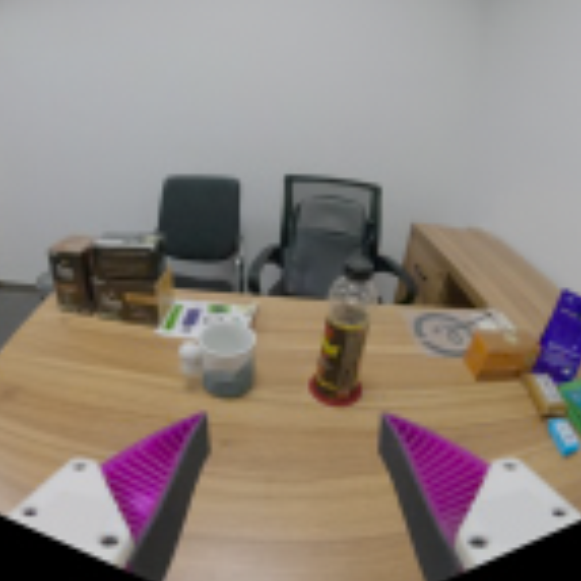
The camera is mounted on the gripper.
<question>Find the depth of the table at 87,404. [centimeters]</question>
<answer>47.8</answer>
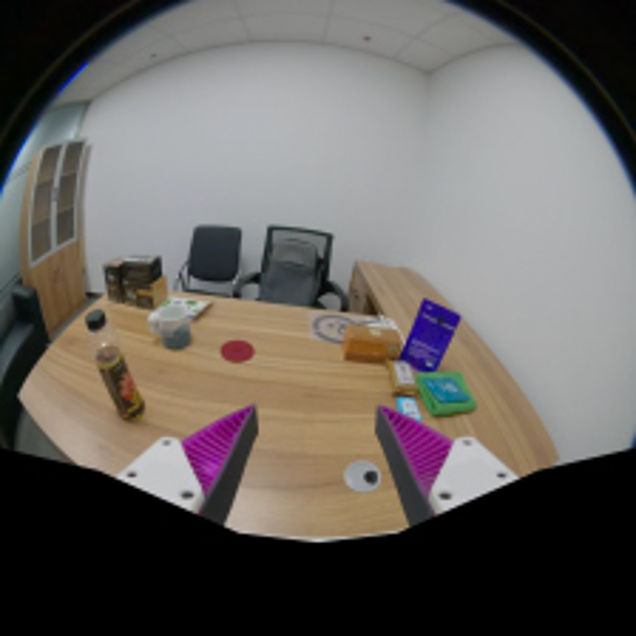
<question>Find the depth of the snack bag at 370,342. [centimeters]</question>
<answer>64.1</answer>
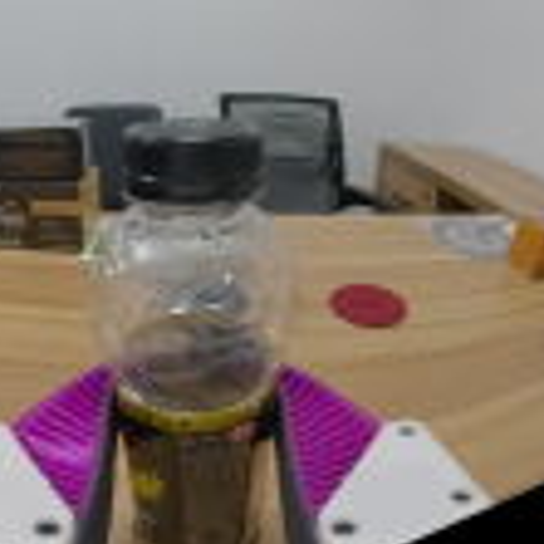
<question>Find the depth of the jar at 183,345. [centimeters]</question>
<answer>9.6</answer>
